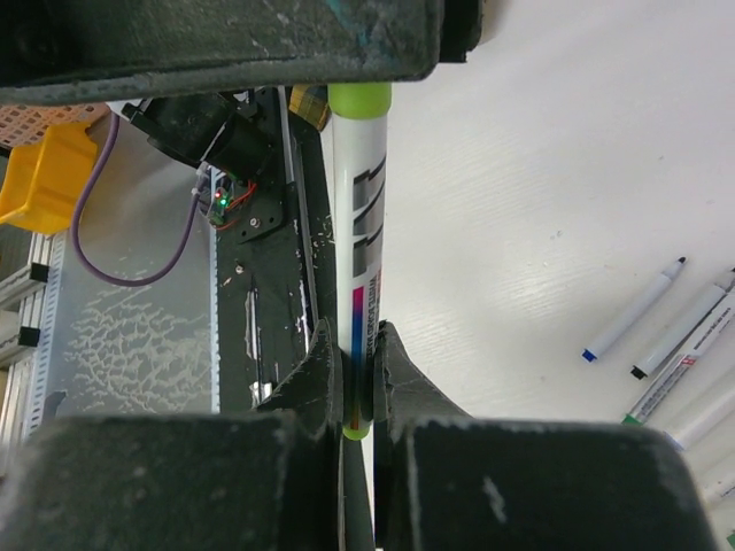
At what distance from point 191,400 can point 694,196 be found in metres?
0.47

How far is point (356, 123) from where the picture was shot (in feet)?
0.25

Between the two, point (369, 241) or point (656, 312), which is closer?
point (369, 241)

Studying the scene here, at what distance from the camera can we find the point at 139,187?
2.115 ft

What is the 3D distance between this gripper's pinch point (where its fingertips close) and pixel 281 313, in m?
0.30

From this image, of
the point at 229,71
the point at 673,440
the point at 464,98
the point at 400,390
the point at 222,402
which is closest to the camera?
the point at 229,71

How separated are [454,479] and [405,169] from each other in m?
0.40

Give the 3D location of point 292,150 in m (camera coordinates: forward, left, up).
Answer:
(0.497, 0.083, 0.140)

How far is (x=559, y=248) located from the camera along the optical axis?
321mm

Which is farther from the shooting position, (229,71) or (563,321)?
(563,321)

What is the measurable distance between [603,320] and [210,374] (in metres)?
0.37

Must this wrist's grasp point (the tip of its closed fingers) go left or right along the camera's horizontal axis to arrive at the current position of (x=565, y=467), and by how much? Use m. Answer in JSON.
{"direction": "right", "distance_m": 0.016}

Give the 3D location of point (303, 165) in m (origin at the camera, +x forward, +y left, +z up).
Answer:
(0.487, 0.069, 0.121)

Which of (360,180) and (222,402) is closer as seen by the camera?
(360,180)

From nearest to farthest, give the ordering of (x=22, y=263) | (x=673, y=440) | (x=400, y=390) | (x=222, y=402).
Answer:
(x=400, y=390)
(x=673, y=440)
(x=222, y=402)
(x=22, y=263)

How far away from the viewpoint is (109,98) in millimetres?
72

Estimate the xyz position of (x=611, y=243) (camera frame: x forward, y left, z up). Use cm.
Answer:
(30.4, -16.7, 2.3)

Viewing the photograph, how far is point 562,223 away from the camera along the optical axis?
32.5cm

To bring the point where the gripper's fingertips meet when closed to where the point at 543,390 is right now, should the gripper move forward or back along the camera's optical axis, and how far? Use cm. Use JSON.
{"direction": "forward", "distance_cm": 15.2}

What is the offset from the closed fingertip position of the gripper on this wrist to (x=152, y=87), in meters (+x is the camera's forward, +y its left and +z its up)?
(-0.081, 0.031, 0.046)

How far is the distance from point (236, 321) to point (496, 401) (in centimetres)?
27.4

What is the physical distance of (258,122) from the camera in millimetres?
526

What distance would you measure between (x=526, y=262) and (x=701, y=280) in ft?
0.35

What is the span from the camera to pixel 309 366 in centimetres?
10.2

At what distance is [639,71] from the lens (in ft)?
1.07

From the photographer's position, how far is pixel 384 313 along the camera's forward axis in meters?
0.38

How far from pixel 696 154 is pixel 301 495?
1.153 feet
